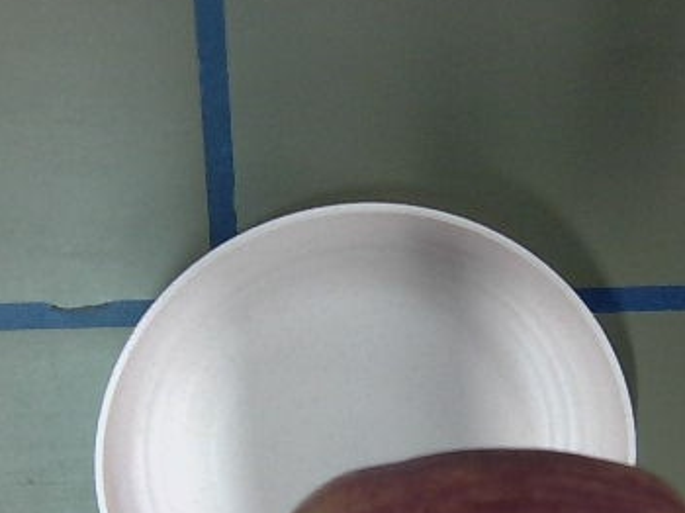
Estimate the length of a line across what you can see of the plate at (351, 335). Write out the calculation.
True span ~ 18.4 cm
Edge pixels: (101, 506), (566, 286)
Span in the image = sqrt((566 - 101)**2 + (506 - 286)**2) = 514 px
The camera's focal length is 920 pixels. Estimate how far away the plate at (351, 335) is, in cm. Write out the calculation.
Depth = focal length * true span / span in the image = 920 * 18.4 / 514 = 32.9 cm
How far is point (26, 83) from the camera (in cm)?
31.0
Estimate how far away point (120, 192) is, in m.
0.32
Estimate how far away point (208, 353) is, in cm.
33.6
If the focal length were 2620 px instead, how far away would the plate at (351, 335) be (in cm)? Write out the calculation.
Depth = focal length * true span / span in the image = 2620 * 18.4 / 514 = 93.8 cm
